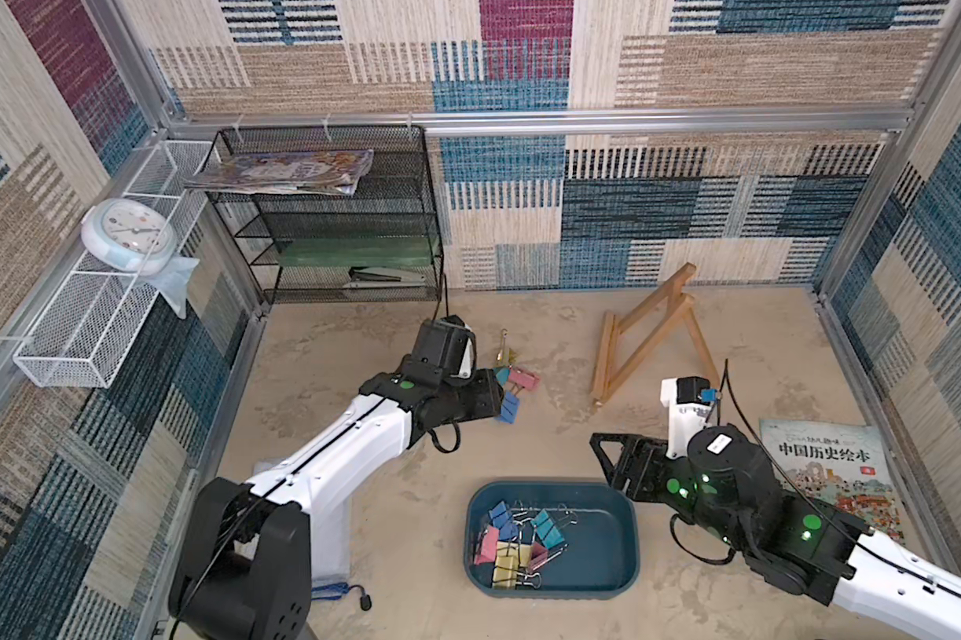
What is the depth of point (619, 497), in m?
0.877
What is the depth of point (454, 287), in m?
1.247
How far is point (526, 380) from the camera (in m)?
1.071
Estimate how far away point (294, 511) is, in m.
0.466
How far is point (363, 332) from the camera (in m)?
1.164
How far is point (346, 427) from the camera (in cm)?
57.0
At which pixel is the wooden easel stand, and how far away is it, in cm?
(603, 382), 102.6 cm
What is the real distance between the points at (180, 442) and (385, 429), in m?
0.597
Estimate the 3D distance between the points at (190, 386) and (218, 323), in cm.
15.1
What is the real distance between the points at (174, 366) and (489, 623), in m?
0.652
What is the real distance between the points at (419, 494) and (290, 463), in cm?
45.9
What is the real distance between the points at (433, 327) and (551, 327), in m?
0.497
